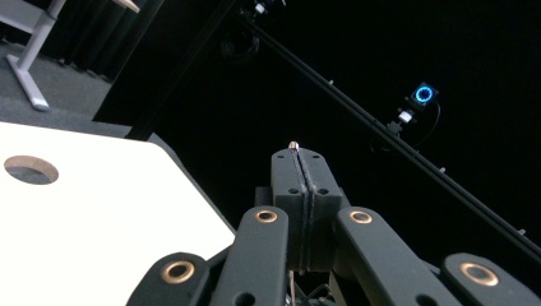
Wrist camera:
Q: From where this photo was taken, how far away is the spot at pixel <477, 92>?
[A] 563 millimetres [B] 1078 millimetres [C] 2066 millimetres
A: B
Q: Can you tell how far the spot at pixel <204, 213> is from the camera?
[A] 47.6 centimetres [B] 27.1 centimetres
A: A
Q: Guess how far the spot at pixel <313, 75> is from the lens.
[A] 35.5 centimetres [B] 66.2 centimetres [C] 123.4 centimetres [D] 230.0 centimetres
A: C
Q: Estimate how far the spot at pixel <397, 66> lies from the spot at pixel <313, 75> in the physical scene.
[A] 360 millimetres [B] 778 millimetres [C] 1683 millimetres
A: A
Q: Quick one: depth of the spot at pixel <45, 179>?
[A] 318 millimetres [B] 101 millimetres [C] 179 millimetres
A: A
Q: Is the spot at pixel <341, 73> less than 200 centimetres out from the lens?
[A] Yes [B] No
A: A
